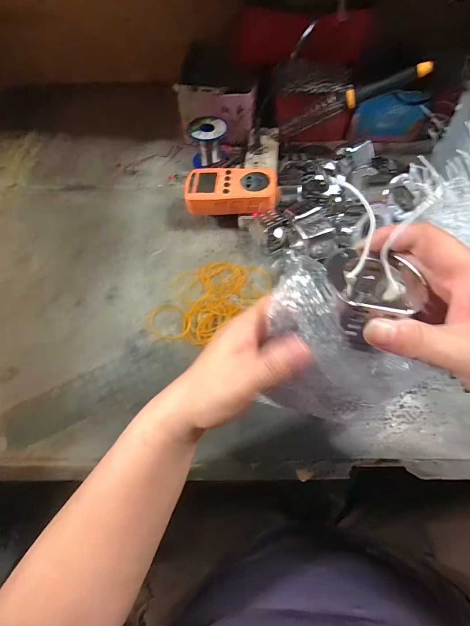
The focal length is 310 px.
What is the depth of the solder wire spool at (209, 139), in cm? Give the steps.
Endpoints: (207, 116), (207, 167)
Actual span: about 8.8 cm
Span in pixels = 167 - 116 = 51 px
Depth = focal length * actual span / span in pixels = 310 * 8.8 / 51 = 53.5 cm
